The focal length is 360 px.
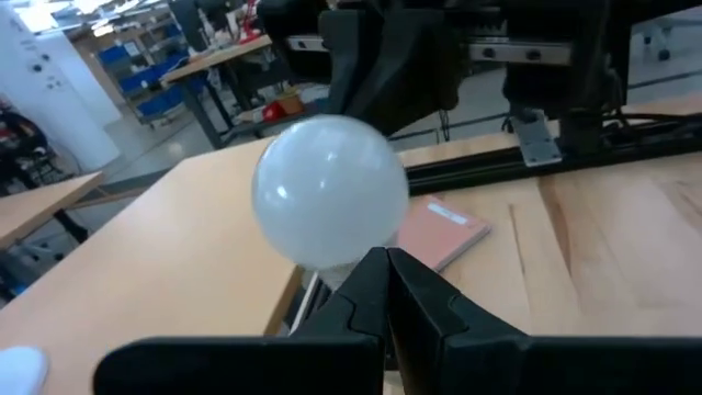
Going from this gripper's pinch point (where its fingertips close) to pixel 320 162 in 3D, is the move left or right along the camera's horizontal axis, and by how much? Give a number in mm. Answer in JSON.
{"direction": "left", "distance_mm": 21}

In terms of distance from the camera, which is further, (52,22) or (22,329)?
(52,22)

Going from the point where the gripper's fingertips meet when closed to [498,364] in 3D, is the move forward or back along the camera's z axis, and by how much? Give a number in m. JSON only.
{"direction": "back", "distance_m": 0.067}

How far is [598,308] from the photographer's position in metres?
0.340

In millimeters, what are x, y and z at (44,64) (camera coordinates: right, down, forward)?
(-3083, -1358, 3500)

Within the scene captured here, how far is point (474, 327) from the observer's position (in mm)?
60

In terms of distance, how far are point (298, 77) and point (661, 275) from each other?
0.391 m

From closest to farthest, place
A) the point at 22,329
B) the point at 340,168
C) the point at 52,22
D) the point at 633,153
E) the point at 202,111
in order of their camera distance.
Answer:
1. the point at 340,168
2. the point at 633,153
3. the point at 22,329
4. the point at 202,111
5. the point at 52,22

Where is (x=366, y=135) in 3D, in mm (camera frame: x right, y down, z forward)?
(5, -23, 127)

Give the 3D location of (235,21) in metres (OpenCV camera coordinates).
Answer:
(-0.791, -1.193, 2.348)

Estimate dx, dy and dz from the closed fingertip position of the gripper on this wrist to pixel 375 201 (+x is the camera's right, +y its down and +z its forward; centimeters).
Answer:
(-0.3, -1.9, 1.0)

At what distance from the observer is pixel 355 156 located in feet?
0.397

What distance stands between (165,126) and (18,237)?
443.6 cm

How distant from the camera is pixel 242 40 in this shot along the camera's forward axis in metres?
2.259

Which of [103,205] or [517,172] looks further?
[103,205]

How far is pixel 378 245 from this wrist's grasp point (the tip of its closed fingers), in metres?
0.013

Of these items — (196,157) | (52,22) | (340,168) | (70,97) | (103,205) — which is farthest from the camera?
(52,22)

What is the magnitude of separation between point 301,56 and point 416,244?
0.316 metres

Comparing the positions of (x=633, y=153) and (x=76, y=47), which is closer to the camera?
(x=633, y=153)

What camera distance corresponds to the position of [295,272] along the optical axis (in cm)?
53.7

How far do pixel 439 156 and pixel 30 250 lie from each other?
10.781 ft

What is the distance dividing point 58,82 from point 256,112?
240.2 centimetres

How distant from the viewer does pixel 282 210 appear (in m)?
0.121

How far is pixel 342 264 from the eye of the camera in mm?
123

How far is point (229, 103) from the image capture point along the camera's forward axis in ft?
10.733

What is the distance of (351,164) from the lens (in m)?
0.119

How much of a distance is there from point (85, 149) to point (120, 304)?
408.1 centimetres
